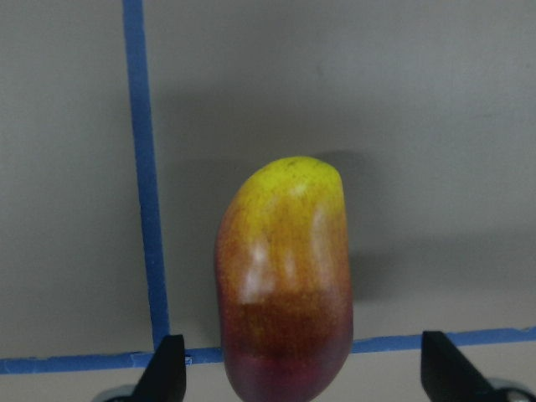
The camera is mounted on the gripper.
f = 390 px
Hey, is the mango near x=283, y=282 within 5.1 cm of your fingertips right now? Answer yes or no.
Yes
